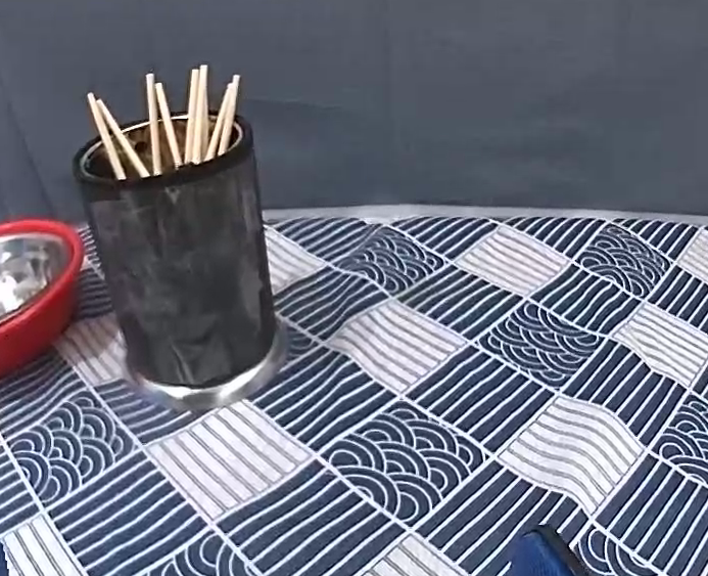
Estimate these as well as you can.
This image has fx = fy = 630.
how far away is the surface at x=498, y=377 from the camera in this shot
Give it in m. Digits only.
0.416
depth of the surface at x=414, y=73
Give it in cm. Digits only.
51.3
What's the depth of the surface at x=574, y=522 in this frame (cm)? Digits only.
31.7
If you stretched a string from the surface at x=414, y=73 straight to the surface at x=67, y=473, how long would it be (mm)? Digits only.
410
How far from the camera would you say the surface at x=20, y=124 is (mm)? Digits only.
534
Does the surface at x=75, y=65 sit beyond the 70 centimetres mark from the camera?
nope
